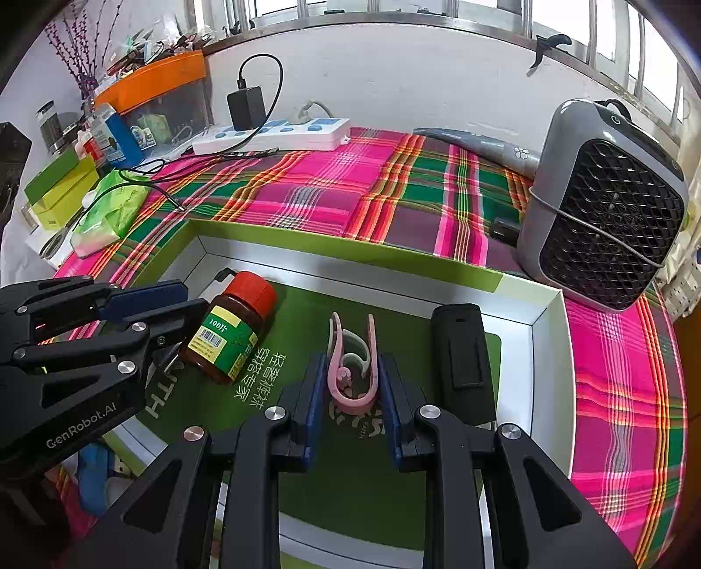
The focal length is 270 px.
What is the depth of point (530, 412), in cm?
10.6
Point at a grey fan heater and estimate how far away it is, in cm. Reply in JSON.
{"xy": [570, 228], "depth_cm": 11.2}
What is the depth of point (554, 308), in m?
0.112
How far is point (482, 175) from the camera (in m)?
0.261
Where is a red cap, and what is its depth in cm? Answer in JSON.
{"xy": [249, 287], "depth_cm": 13.1}
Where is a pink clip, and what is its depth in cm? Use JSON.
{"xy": [339, 376], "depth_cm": 11.1}
